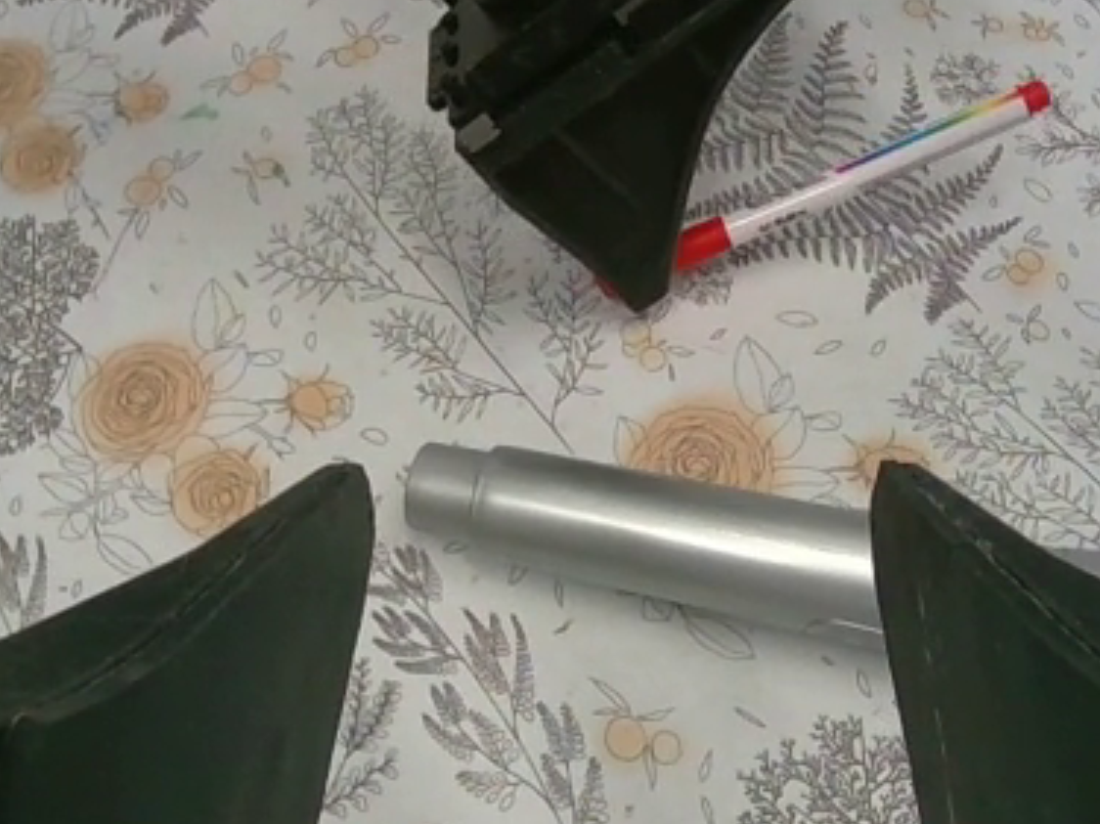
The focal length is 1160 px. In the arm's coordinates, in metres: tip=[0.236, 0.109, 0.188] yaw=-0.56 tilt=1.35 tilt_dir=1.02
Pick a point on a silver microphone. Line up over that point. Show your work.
Silver microphone: at (770, 561)
Going straight down, the gripper lands at: (653, 720)
Offset right in the picture ≈ 0.030 m
Offset up in the picture ≈ 0.034 m
Picture right, in the arm's axes = (cos(yaw), sin(yaw)) = (cos(-0.56), sin(-0.56)) = (0.847, -0.531)
Picture up, in the arm's axes = (-sin(yaw), cos(yaw)) = (0.531, 0.847)
Move = offset right * picture right + offset up * picture up = 0.030 * (0.847, -0.531) + 0.034 * (0.531, 0.847) = (0.043, 0.013) m
Target = tip + move = (0.236, 0.109) + (0.043, 0.013) = (0.279, 0.122) m
Distance to move = sqrt(0.043^2 + 0.013^2) = 0.045 m
Lined up already (within 0.02 m)? 0.045 >= 0.02, so no
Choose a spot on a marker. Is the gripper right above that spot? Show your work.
Marker: at (987, 121)
Going straight down, the gripper lands at: (653, 720)
Offset right in the picture ≈ 0.101 m
Offset up in the picture ≈ 0.165 m
Picture right, in the arm's axes = (cos(yaw), sin(yaw)) = (cos(-0.56), sin(-0.56)) = (0.847, -0.531)
Picture up, in the arm's axes = (-sin(yaw), cos(yaw)) = (0.531, 0.847)
Move = offset right * picture right + offset up * picture up = 0.101 * (0.847, -0.531) + 0.165 * (0.531, 0.847) = (0.173, 0.086) m
Target = tip + move = (0.236, 0.109) + (0.173, 0.086) = (0.409, 0.195) m
Distance to move = sqrt(0.173^2 + 0.086^2) = 0.193 m
Lined up (within 0.02 m)? 0.193 >= 0.02, so no
